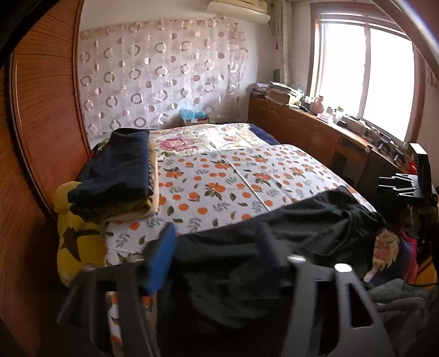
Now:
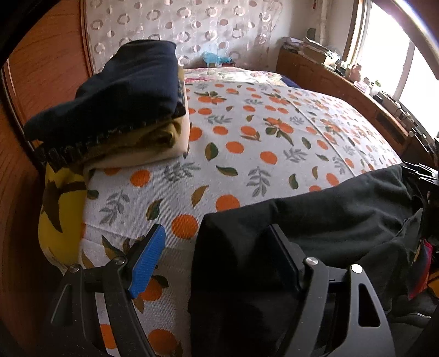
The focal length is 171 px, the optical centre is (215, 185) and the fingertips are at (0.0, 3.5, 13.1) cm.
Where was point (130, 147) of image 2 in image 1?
[129, 210]
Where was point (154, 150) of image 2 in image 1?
[140, 212]
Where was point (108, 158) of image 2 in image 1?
[116, 216]
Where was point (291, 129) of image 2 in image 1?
[223, 188]
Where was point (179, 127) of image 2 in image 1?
[152, 200]
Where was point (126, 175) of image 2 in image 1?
[127, 224]
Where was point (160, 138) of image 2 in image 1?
[143, 206]
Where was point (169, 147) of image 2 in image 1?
[148, 210]
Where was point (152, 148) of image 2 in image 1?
[139, 211]
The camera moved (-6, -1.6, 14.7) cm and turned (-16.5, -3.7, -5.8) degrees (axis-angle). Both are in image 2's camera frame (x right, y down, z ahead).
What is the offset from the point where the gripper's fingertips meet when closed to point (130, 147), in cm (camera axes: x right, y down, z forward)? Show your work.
In image 1: (129, 210)
Lens distortion: too large to triangulate
Depth by eye ~ 14.1 cm
Right of the camera ~ -7.8 cm
Down from the camera ~ -3.5 cm
Offset = (right, down, depth) - fingertips = (-7.8, -3.5, 14.1) - (0.0, 3.5, 13.1) = (-7.8, -7.0, 1.0) cm
Between the fingers? no
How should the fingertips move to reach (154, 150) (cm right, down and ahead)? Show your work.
In image 1: (140, 212)
Lens distortion: small
Without the rotation = (140, 212) rotated by (16.5, 3.7, 5.8) degrees = (153, 155)
Parallax in y = 155 - 150 = 5 px, too small to triangulate
Depth by eye ~ 14.9 cm
Right of the camera ~ -5.6 cm
Down from the camera ~ -3.2 cm
Offset = (right, down, depth) - fingertips = (-5.6, -3.2, 14.9) - (0.0, 3.5, 13.1) = (-5.6, -6.7, 1.8) cm
Between the fingers? no
